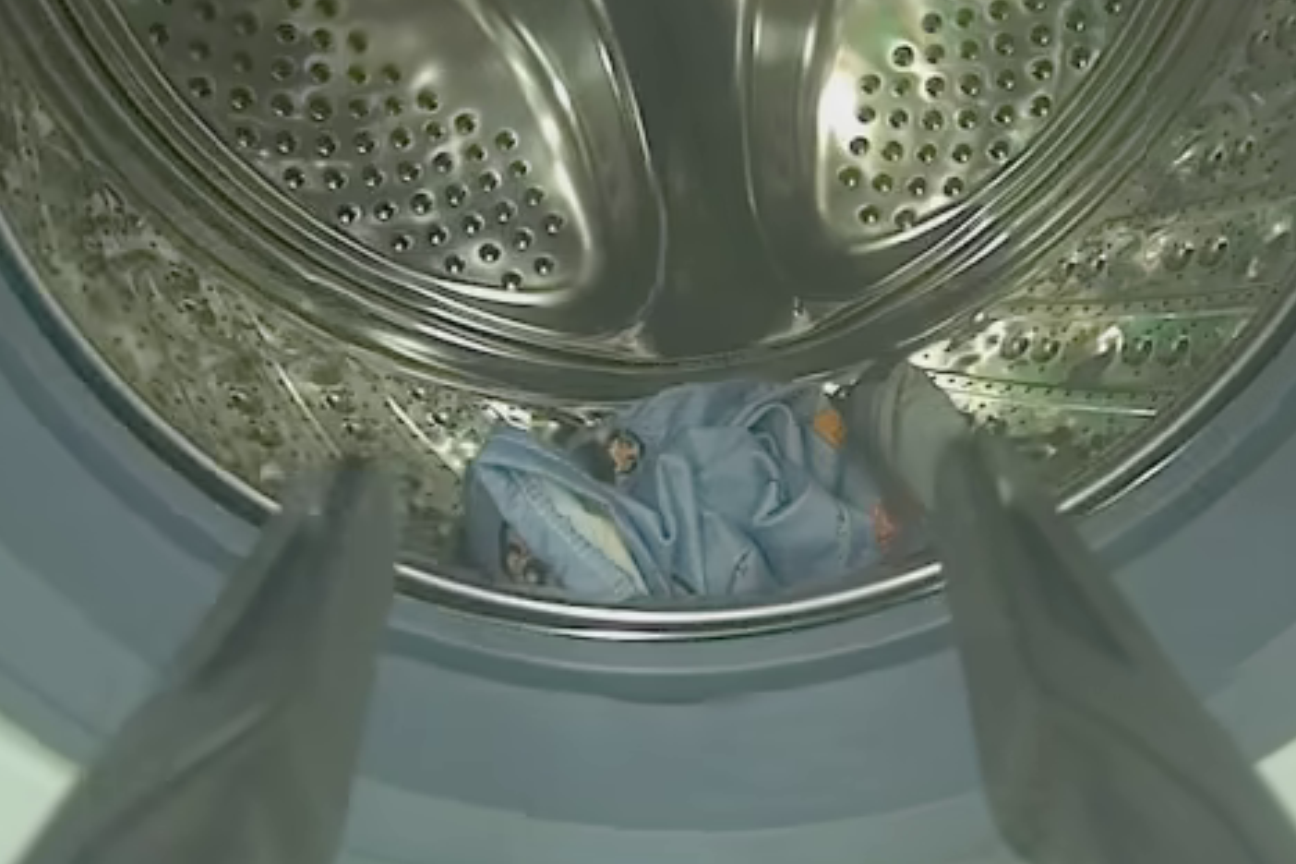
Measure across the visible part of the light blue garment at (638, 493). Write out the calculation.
True span ≈ 12.6 cm
Opposite edges: (466, 502), (870, 483)
Span in pixels = √((870 − 466)² + (502 − 483)²) = 404 px
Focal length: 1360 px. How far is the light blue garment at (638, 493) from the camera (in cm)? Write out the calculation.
Distance from the camera = focal length × true span ÷ span in pixels = 1360 × 12.6 ÷ 404 = 42.4 cm
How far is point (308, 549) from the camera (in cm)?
9.2
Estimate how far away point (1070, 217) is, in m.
0.598
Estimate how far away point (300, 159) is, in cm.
56.9
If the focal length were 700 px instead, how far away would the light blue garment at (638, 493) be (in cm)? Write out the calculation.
Distance from the camera = focal length × true span ÷ span in pixels = 700 × 12.6 ÷ 404 = 21.8 cm
